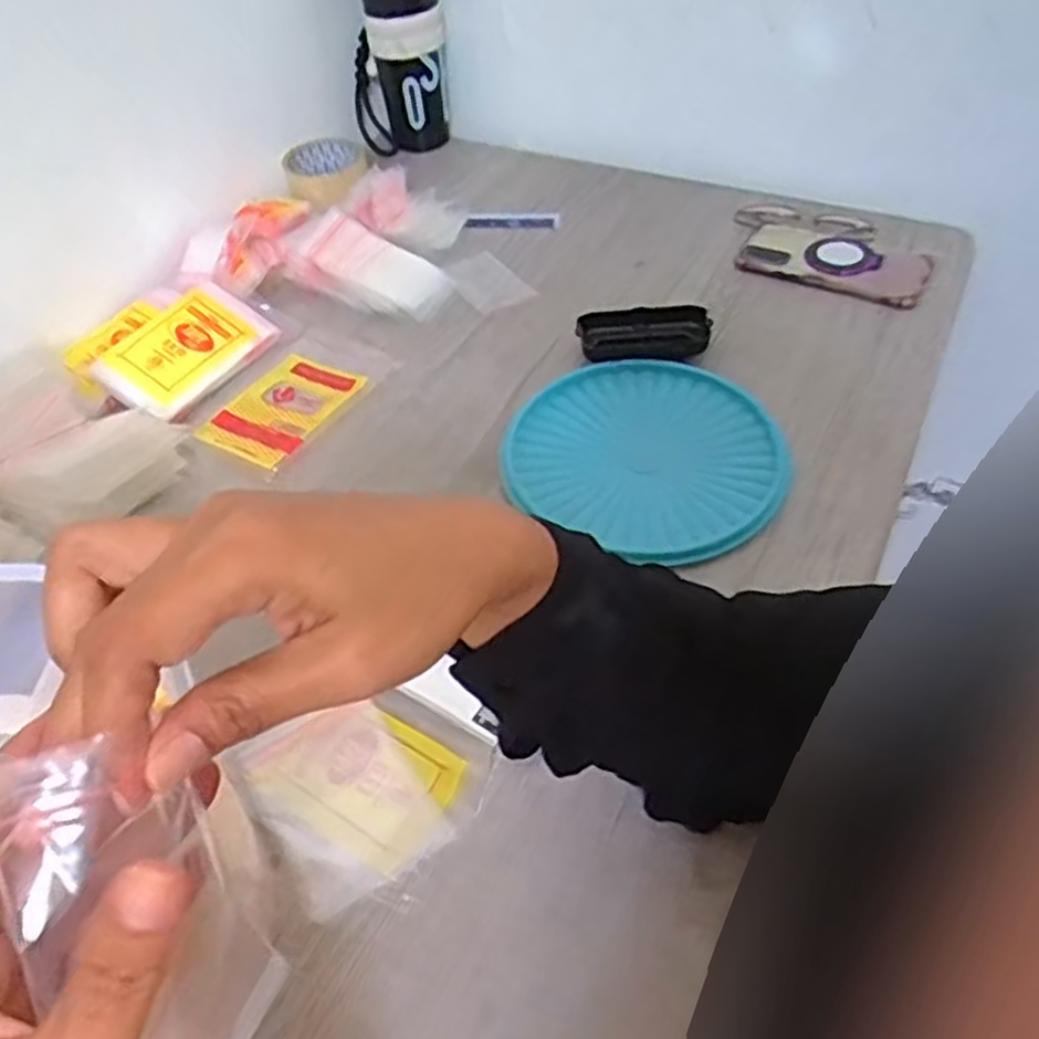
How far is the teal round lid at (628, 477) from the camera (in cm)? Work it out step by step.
Edge pixels: (499, 464), (793, 464)
True size ~ 21.9 cm
Apparent size = 793 - 499 = 294 px
Focal length ~ 840 px
Depth = focal length * true size / apparent size = 840 * 21.9 / 294 = 62.6 cm
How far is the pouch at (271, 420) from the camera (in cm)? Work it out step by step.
Edge pixels: (195, 436), (367, 379)
True size ~ 14.9 cm
Apparent size = sqrt((367 - 195)**2 + (436 - 379)**2) = 181 px
Depth = focal length * true size / apparent size = 840 * 14.9 / 181 = 69.1 cm
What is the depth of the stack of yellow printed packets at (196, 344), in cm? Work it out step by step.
Edge pixels: (118, 400), (247, 304)
True size ~ 13.6 cm
Apparent size = sqrt((247 - 118)**2 + (400 - 304)**2) = 161 px
Depth = focal length * true size / apparent size = 840 * 13.6 / 161 = 71.0 cm
